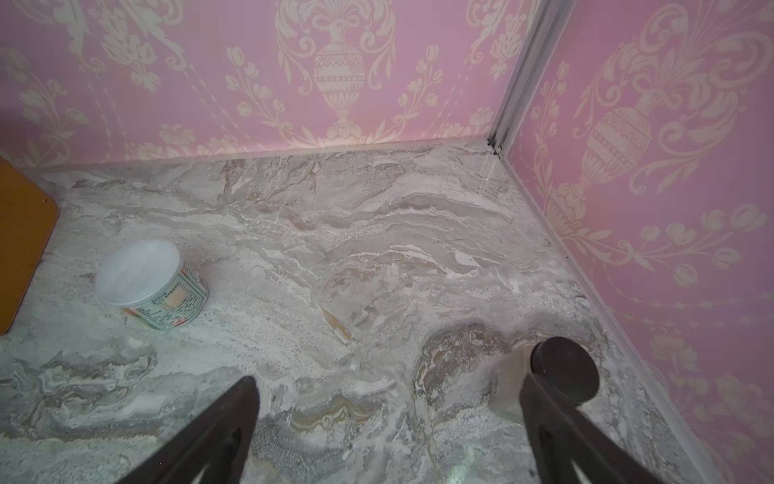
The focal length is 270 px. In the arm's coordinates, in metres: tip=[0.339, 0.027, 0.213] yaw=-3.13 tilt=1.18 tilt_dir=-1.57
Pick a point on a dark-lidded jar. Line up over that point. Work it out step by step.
Dark-lidded jar: at (563, 368)
Spot straight below the gripper: (379, 451)
Offset right in the image ≈ 0.130 m
Offset up in the image ≈ 0.038 m
Image right, in the arm's axes = (cos(yaw), sin(yaw)) = (cos(-3.13), sin(-3.13)) = (-1.000, -0.012)
Image up, in the arm's axes = (-sin(yaw), cos(yaw)) = (0.012, -1.000)
Move = offset right × image right + offset up × image up = 0.130 × (-1.000, -0.012) + 0.038 × (0.012, -1.000) = (-0.130, -0.040) m
Target = tip + move = (0.339, 0.027) + (-0.130, -0.040) = (0.209, -0.013) m
Distance to move = √((-0.130)² + (-0.040)²) = 0.136 m
Lined up already (within 0.02 m)? 0.136 ≥ 0.02, so no
